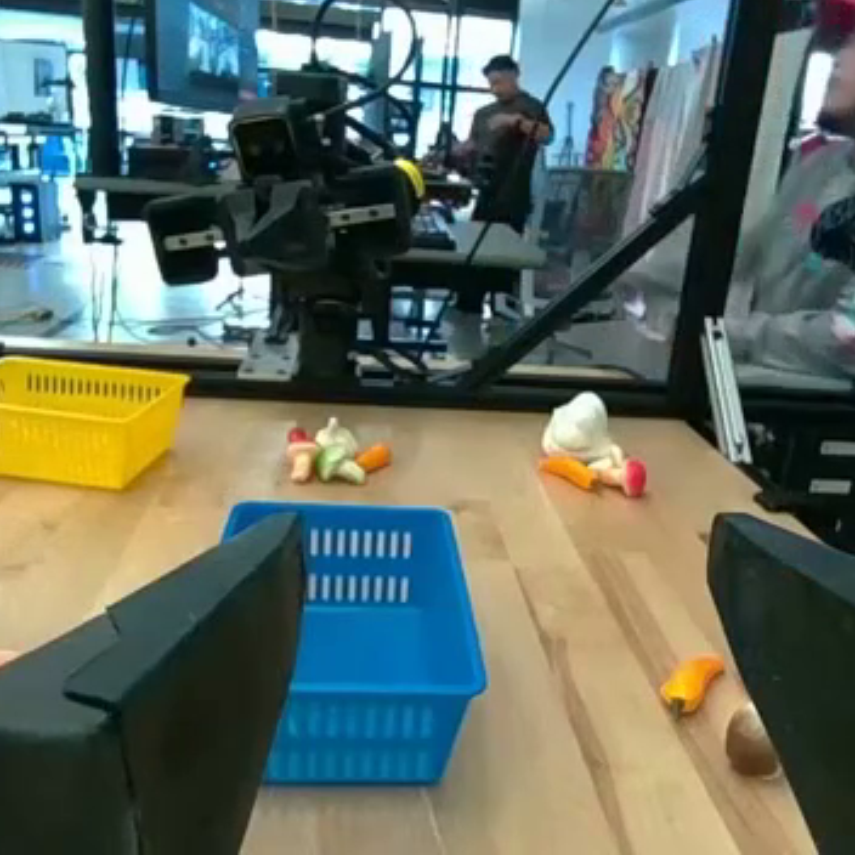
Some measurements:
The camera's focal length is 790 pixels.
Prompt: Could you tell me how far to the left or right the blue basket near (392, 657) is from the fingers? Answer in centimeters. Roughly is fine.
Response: Laterally, the blue basket near (392, 657) lies away from the gripper tips by 3 cm to the left.

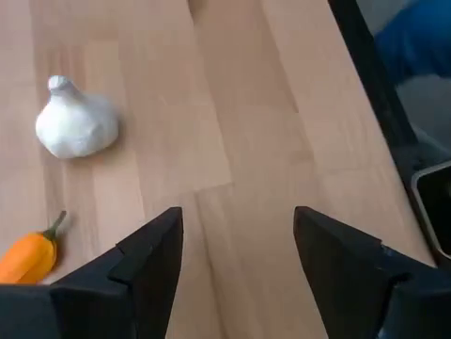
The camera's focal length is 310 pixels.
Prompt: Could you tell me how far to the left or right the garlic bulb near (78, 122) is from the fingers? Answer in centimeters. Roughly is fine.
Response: Laterally, the garlic bulb near (78, 122) lies away from the gripper tips by 7 cm to the left.

